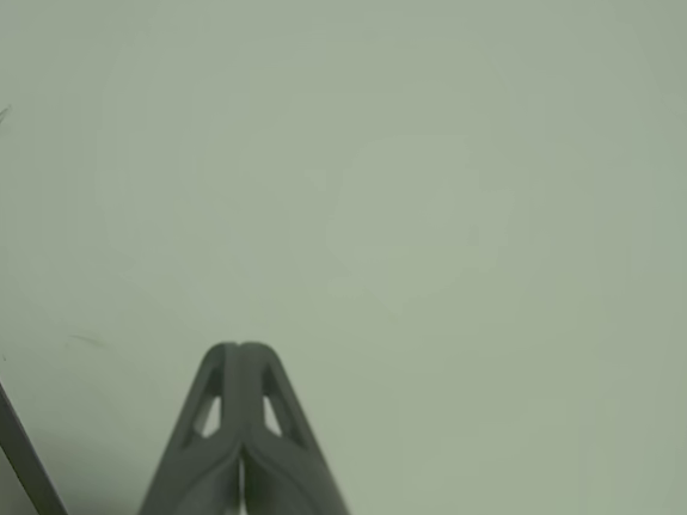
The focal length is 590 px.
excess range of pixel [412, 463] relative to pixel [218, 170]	8 inches.
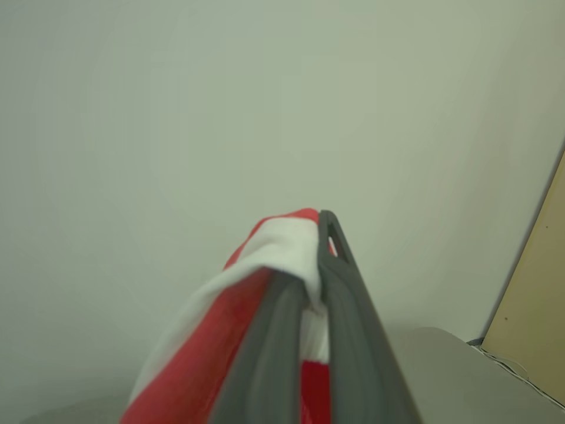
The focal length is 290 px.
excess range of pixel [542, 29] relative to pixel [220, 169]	4 inches.
